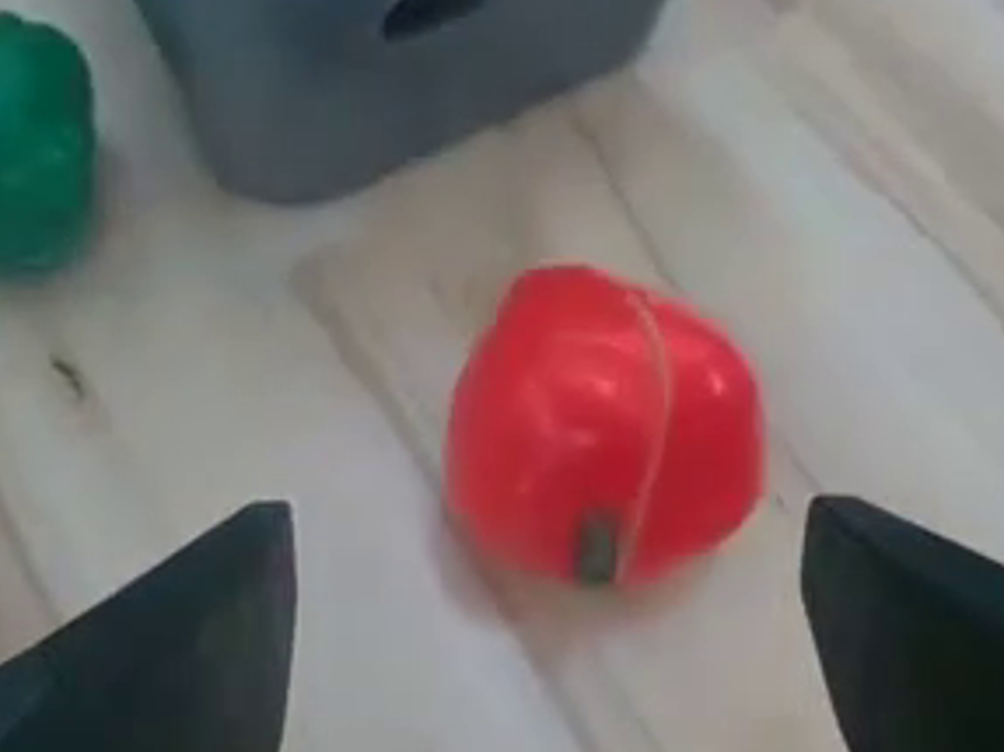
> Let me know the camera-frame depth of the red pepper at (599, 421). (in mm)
Around 193mm
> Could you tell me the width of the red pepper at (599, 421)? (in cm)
Around 6cm
